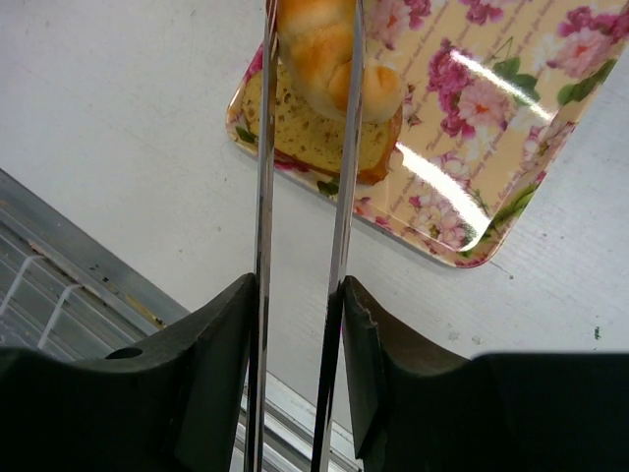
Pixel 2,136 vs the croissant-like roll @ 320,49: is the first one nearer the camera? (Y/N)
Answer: N
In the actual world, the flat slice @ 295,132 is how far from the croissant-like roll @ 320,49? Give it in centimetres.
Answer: 10.1 cm
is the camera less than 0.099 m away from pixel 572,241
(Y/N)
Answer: N
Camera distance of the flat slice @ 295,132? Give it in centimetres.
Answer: 26.6 cm
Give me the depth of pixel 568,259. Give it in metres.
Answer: 0.249 m
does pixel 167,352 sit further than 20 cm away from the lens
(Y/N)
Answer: N
